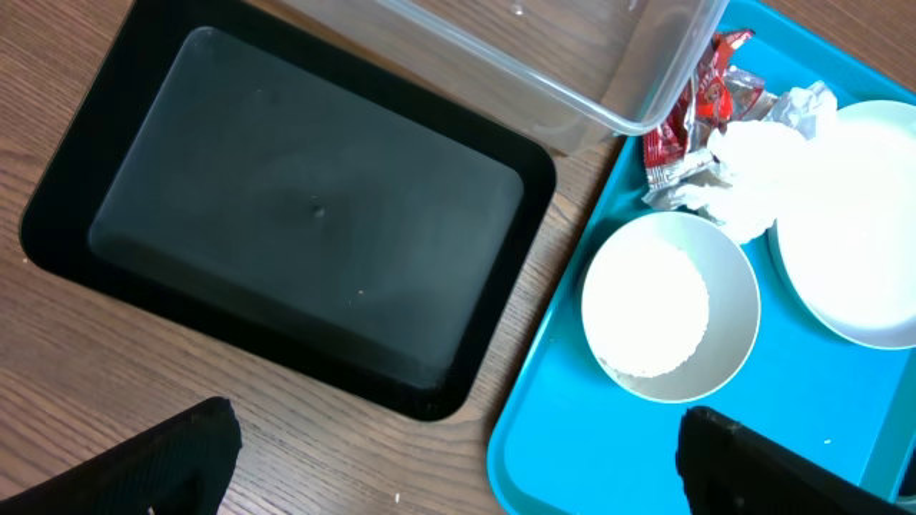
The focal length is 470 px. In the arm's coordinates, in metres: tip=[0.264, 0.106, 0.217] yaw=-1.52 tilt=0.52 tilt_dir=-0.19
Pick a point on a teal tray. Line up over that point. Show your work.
Teal tray: pixel (822, 392)
Where the gripper would land: (411, 324)
Offset right in the image: about 0.314 m
Offset up in the image: about -0.052 m
Image right, in the arm's axes = (cos(yaw), sin(yaw)) = (cos(-1.52), sin(-1.52)) = (0.051, -0.999)
Image up, in the arm's axes = (-sin(yaw), cos(yaw)) = (0.999, 0.051)
Move = offset right * image right + offset up * image up = 0.314 * (0.051, -0.999) + (-0.052) * (0.999, 0.051) = (-0.036, -0.316) m
New position = tip + move = (0.264, 0.106) + (-0.036, -0.316) = (0.228, -0.210) m
Distance to move = sqrt((-0.036)^2 + (-0.316)^2) = 0.318 m
Lined up before the move (within 0.02 m)? 0.318 >= 0.02, so no
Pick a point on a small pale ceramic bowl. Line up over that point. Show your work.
Small pale ceramic bowl: pixel (681, 229)
Where the gripper would land: (411, 324)
Offset right in the image: about 0.177 m
Offset up in the image: about 0.066 m
Image right, in the arm's axes = (cos(yaw), sin(yaw)) = (cos(-1.52), sin(-1.52)) = (0.051, -0.999)
Image up, in the arm's axes = (-sin(yaw), cos(yaw)) = (0.999, 0.051)
Move = offset right * image right + offset up * image up = 0.177 * (0.051, -0.999) + 0.066 * (0.999, 0.051) = (0.075, -0.173) m
New position = tip + move = (0.264, 0.106) + (0.075, -0.173) = (0.339, -0.067) m
Distance to move = sqrt(0.075^2 + (-0.173)^2) = 0.189 m
Lined up before the move (within 0.02 m)? 0.189 >= 0.02, so no
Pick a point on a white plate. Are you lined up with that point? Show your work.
White plate: pixel (845, 231)
Where the gripper would land: (411, 324)
Offset right in the image: about 0.335 m
Offset up in the image: about 0.073 m
Image right, in the arm's axes = (cos(yaw), sin(yaw)) = (cos(-1.52), sin(-1.52)) = (0.051, -0.999)
Image up, in the arm's axes = (-sin(yaw), cos(yaw)) = (0.999, 0.051)
Move = offset right * image right + offset up * image up = 0.335 * (0.051, -0.999) + 0.073 * (0.999, 0.051) = (0.090, -0.331) m
New position = tip + move = (0.264, 0.106) + (0.090, -0.331) = (0.354, -0.225) m
Distance to move = sqrt(0.090^2 + (-0.331)^2) = 0.343 m
Lined up (within 0.02 m)? 0.343 >= 0.02, so no
